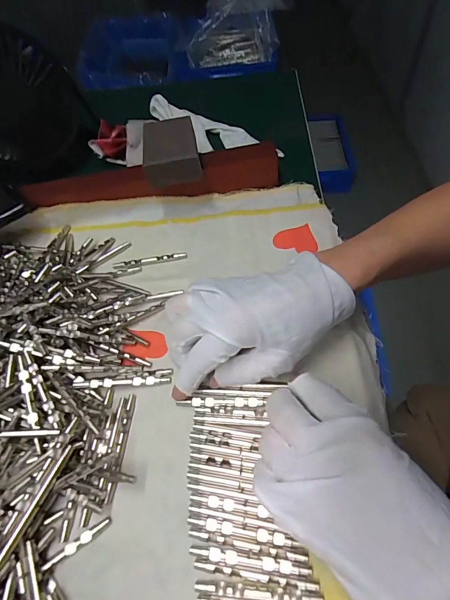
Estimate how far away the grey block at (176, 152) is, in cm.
33.2
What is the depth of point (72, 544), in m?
0.21
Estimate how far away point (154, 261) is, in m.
0.32
